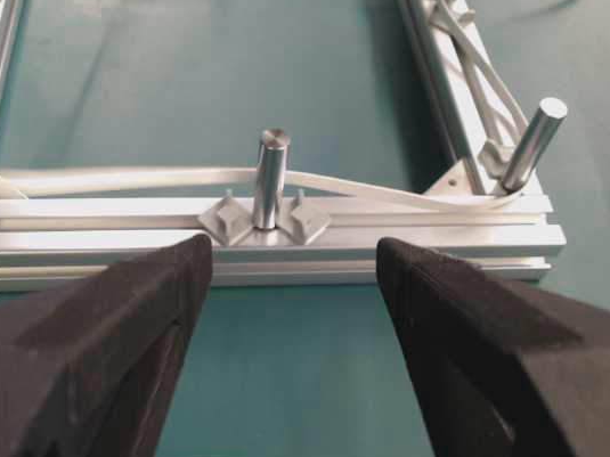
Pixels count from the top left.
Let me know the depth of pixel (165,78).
Its depth is about 0.406 meters.
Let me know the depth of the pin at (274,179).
Its depth is about 0.290 meters.
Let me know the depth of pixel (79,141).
Its depth is about 0.368 meters.
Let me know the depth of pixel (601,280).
Its depth is about 0.357 meters.
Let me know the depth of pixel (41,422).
Its depth is about 0.079 meters.
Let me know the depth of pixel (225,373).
Its depth is about 0.302 meters.
